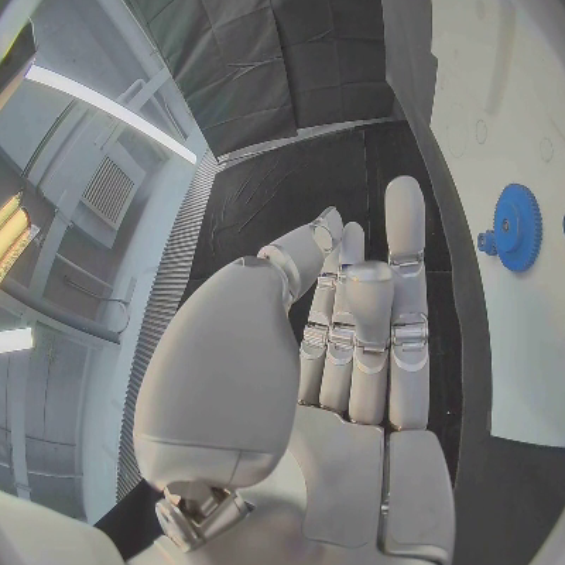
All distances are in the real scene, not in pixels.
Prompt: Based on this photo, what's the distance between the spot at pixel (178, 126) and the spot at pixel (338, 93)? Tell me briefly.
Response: Roughly 216.7 centimeters.

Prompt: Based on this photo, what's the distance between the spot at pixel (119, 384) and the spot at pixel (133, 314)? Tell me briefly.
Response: Roughly 44.0 centimeters.

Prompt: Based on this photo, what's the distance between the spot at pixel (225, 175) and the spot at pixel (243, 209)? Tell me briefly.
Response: Roughly 39.2 centimeters.

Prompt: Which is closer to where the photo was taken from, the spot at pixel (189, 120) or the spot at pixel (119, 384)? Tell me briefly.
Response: Looks like the spot at pixel (119, 384).

